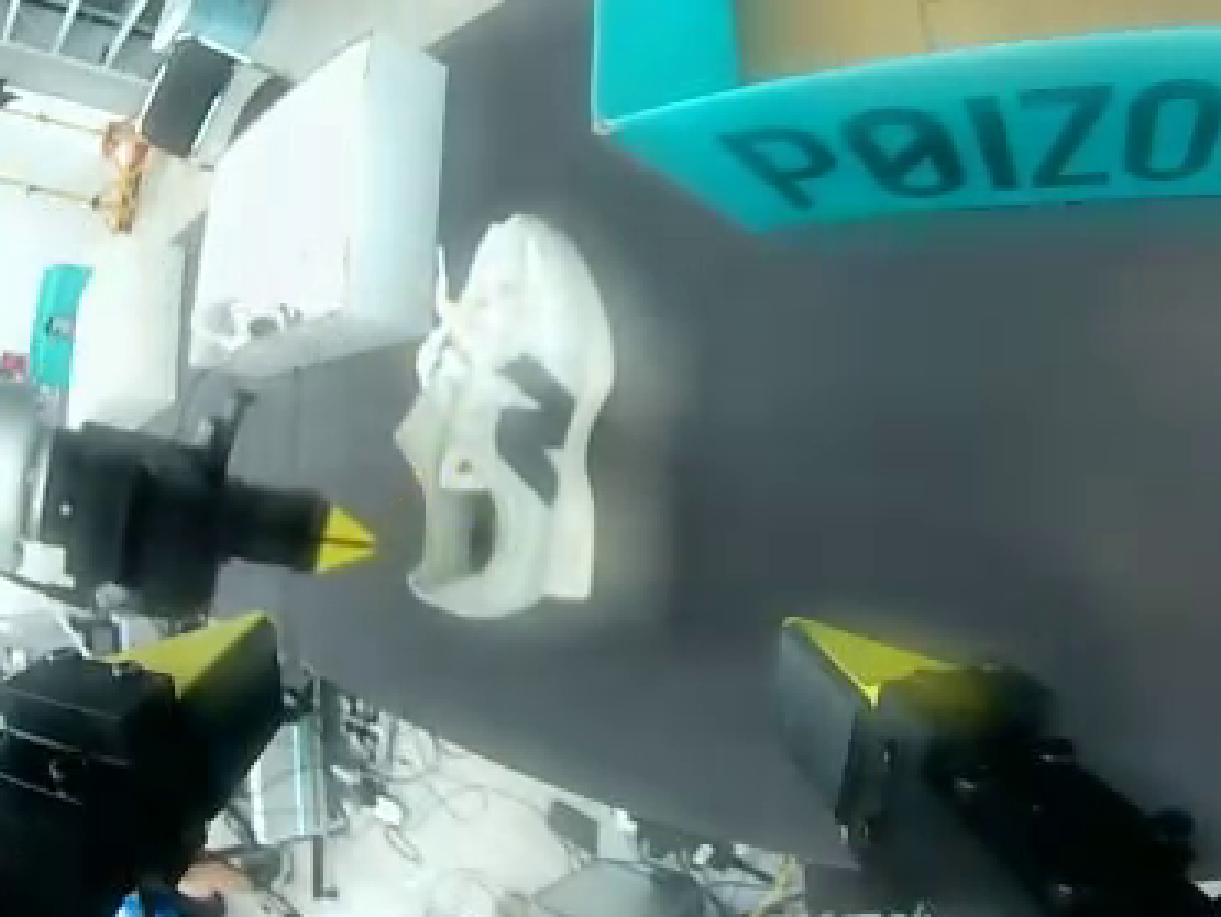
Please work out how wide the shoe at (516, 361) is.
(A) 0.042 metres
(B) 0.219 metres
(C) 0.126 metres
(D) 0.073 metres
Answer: (C)
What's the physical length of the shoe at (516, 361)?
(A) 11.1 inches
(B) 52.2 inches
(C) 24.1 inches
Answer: (A)
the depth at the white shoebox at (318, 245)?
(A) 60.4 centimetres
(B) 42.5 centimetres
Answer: (A)
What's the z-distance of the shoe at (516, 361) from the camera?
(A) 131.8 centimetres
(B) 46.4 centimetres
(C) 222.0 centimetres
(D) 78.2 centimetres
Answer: (B)
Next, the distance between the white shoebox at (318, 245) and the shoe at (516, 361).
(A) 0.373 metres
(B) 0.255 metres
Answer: (B)
